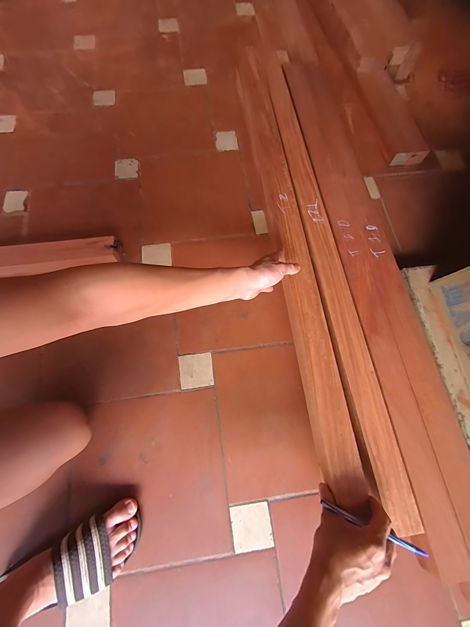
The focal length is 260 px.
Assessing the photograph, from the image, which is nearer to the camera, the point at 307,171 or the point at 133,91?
the point at 307,171

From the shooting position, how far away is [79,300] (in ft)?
0.86

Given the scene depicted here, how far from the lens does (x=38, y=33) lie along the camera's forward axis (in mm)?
916

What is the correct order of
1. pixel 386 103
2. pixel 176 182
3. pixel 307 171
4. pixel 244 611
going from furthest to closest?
pixel 386 103 → pixel 176 182 → pixel 307 171 → pixel 244 611

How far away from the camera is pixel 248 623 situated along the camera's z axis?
17.46 inches

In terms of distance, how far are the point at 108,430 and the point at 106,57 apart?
1260mm

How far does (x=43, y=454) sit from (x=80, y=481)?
132 mm

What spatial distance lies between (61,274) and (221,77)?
102.1cm

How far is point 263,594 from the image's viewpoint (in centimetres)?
46.0

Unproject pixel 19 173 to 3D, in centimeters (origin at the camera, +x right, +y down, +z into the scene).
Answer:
(-62.3, -40.5, 74.2)

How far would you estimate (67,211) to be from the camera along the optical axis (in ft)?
2.34

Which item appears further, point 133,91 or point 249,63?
point 133,91

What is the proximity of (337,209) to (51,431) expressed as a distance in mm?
717

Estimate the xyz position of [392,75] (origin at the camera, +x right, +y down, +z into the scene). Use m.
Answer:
(0.535, -0.807, 0.872)

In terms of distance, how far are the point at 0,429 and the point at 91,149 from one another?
29.95 inches

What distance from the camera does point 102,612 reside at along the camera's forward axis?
1.456 feet

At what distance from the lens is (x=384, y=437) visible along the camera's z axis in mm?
439

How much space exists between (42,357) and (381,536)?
2.254 feet

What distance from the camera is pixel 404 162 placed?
767mm

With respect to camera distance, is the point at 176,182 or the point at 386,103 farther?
the point at 386,103

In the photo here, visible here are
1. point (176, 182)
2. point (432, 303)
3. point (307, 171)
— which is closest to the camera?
point (432, 303)

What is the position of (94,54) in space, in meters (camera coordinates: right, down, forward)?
(-0.513, -0.945, 0.937)

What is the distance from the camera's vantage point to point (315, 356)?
0.48m
